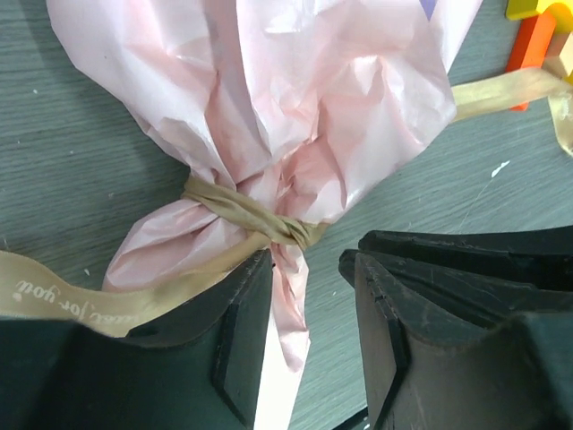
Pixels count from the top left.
How far off is the point at (106, 102) from whoever took this picture?
~17.4 centimetres.
Pick the farther one: the point at (526, 109) or the point at (321, 201).
The point at (526, 109).
Where along the depth axis is the point at (451, 246), counting from the camera?
~14.5 centimetres.
What depth does the camera see the point at (20, 37) at?
~15.6 centimetres.
Checking: how far is the point at (56, 304) from my camera right now?
~16.1 centimetres.
